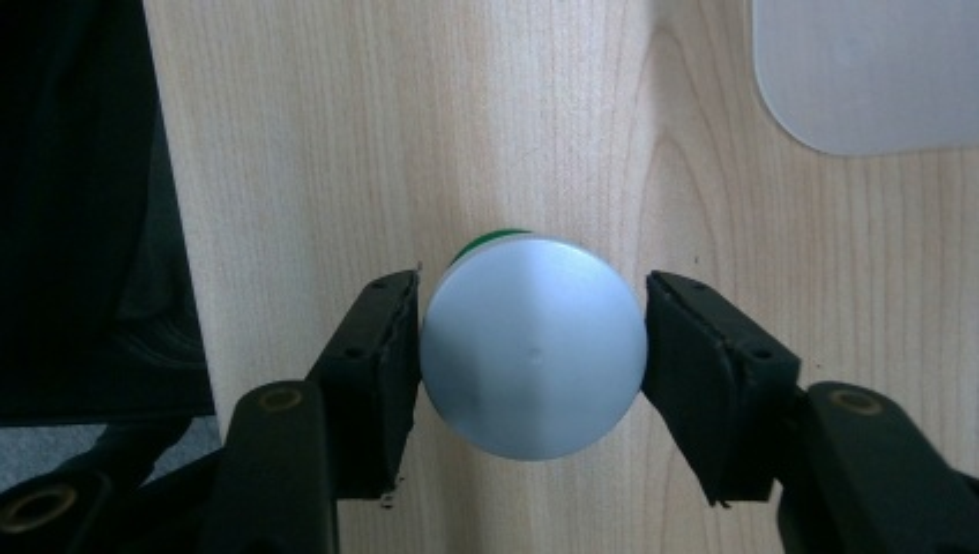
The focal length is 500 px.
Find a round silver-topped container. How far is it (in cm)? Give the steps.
Position in the image: (532, 347)
Opposite edges: (511, 459), (555, 239)
Apparent size = sqrt((555 - 511)^2 + (459 - 239)^2) = 224 px
True size ≈ 3.9 cm
Depth = focal length * true size / apparent size = 500 * 3.9 / 224 = 8.7 cm
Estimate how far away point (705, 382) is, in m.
0.076
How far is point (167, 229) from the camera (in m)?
0.204
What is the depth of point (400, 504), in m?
0.147
